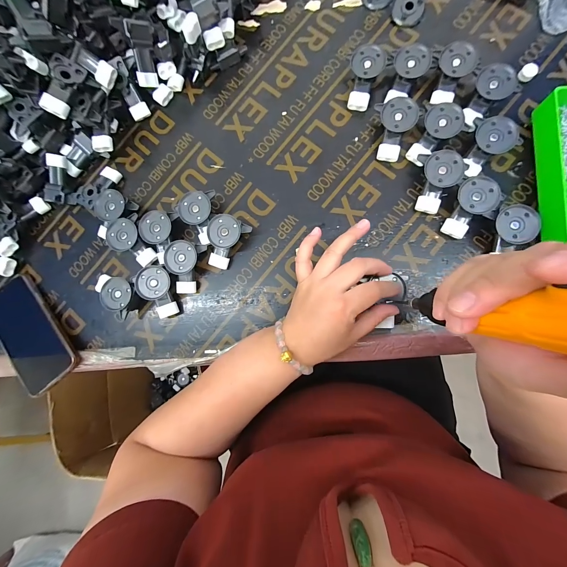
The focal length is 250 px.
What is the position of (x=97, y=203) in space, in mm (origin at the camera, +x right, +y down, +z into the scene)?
(-248, -107, 332)

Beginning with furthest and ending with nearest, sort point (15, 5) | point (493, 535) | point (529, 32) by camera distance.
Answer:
point (529, 32) → point (15, 5) → point (493, 535)

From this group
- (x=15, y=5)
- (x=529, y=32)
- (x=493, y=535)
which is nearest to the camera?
(x=493, y=535)

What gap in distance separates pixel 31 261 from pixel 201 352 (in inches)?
11.61

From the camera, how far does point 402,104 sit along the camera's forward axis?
30.0cm

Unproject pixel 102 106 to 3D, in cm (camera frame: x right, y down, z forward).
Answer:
(-24.0, -23.5, 33.1)

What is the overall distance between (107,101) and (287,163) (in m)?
0.254

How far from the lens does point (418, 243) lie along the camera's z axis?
1.020ft

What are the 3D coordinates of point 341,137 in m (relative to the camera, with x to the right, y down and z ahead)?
(0.077, -0.196, 0.334)

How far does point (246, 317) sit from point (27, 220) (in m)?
0.349

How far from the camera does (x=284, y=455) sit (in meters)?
0.229

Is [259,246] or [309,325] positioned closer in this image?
[309,325]

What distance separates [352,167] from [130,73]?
12.69 inches

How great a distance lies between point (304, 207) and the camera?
0.332m

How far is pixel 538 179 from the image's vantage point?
0.288 metres

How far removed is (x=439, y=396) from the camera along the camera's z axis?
407mm

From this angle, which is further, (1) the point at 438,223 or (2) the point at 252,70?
(2) the point at 252,70

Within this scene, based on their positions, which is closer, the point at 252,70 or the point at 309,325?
the point at 309,325

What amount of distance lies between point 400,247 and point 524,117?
0.219 m

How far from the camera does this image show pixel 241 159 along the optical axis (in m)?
0.348

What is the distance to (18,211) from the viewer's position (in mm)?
352

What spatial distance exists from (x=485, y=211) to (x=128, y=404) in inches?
37.08

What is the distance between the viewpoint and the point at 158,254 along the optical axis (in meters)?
0.334
